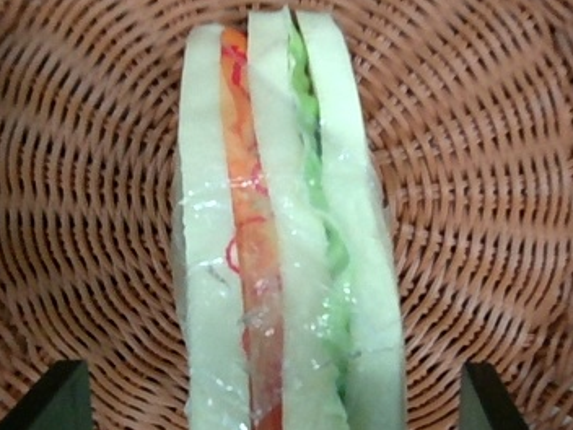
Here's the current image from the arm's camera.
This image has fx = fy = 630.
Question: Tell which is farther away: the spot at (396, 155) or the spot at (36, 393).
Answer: the spot at (396, 155)

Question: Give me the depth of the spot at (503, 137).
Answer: 20.8 cm

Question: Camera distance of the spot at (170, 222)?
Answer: 22.5 cm

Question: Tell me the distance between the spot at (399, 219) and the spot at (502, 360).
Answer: 6.4 cm

